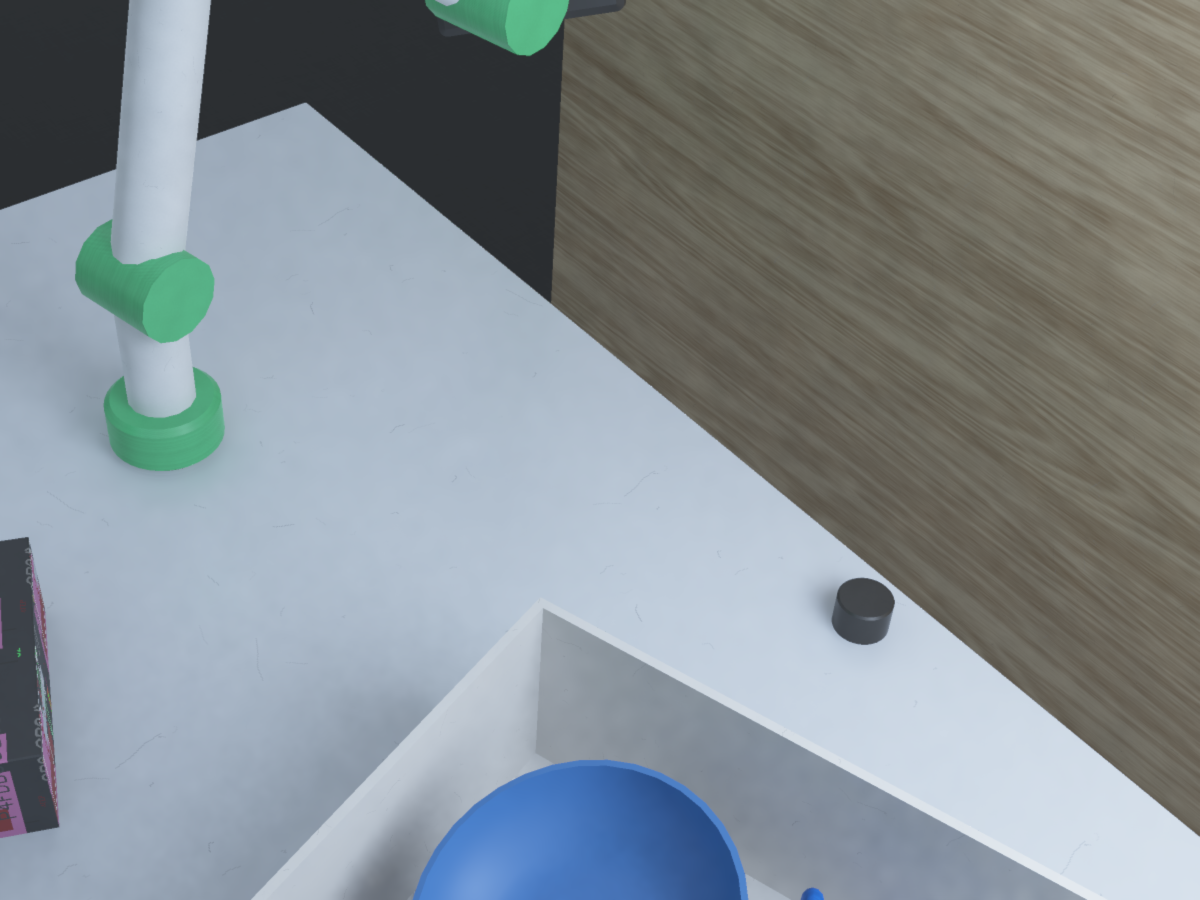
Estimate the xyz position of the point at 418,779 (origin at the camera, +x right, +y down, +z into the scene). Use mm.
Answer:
(-86, 156, 844)

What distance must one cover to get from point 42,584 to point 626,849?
1.388ft

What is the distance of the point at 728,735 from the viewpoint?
861 millimetres

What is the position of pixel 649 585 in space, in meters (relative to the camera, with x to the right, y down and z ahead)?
(0.030, 0.081, 1.068)

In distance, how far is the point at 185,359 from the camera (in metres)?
1.087

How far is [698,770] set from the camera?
89.1cm

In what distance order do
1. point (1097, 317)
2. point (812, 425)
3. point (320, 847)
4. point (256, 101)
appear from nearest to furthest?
point (320, 847) → point (1097, 317) → point (812, 425) → point (256, 101)

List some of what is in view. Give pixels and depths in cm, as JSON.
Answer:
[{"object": "cylinder", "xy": [863, 611], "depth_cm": 103.0}]

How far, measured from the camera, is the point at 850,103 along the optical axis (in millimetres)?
1345

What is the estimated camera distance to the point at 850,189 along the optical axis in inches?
54.51

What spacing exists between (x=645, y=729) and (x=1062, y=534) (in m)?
0.567

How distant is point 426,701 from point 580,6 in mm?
444

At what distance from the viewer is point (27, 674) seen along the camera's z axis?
36.00 inches

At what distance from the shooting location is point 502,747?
0.922m

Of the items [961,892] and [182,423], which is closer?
[961,892]

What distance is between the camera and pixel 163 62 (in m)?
0.965

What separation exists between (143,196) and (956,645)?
1.752 feet

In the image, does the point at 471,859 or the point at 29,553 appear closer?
the point at 471,859
